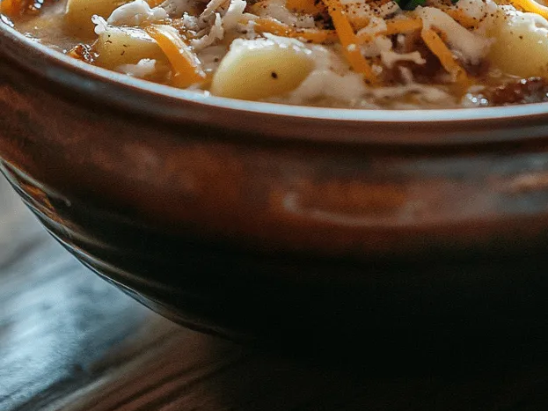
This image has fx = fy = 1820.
In real life, the diced potato chunk at pixel (263, 69) is about 2.0 centimetres long.
From the lens, the diced potato chunk at pixel (263, 69) is about 33.8 centimetres away.
